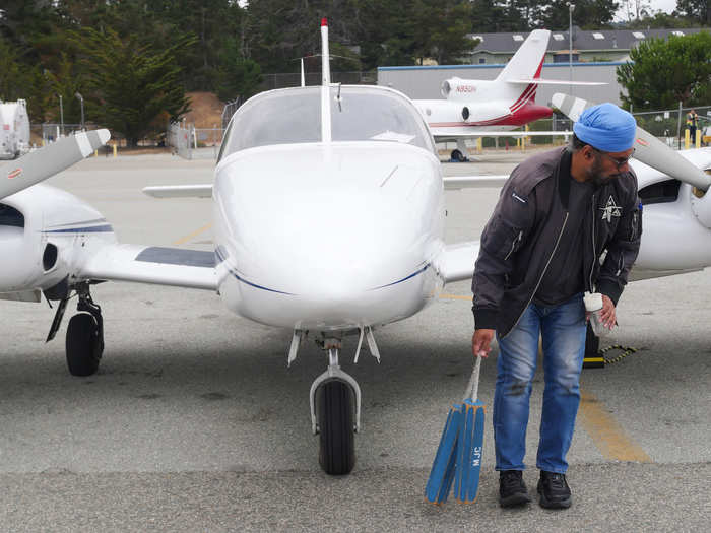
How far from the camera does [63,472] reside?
4152mm

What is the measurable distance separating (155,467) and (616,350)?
374 centimetres

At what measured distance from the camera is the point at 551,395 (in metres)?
3.70

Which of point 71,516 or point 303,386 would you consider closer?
point 71,516

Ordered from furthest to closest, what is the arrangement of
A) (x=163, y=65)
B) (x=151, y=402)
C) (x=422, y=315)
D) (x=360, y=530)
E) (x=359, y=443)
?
(x=163, y=65) > (x=422, y=315) > (x=151, y=402) > (x=359, y=443) > (x=360, y=530)

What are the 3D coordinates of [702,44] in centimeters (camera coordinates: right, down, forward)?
(2138, -1371, 5094)

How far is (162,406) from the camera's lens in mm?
5254

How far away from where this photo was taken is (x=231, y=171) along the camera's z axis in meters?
4.70

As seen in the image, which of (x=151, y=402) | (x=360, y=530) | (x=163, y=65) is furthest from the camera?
(x=163, y=65)

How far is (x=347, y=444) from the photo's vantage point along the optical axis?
3.98 meters

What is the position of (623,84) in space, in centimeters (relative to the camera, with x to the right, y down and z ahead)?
(1782, -1211, 5503)

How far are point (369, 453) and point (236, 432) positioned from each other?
0.84m

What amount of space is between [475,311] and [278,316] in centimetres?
87

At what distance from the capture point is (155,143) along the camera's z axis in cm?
6469

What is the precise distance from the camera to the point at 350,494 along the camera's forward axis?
380 cm

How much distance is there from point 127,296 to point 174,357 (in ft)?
8.74

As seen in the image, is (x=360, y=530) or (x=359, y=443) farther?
(x=359, y=443)

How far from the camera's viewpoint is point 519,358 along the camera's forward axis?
12.0 feet

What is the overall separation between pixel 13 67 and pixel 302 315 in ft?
234

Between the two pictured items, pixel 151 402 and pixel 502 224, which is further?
pixel 151 402

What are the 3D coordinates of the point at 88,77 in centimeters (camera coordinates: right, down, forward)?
(-2291, -1623, 7100)

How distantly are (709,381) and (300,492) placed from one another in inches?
125

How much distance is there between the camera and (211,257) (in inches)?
213
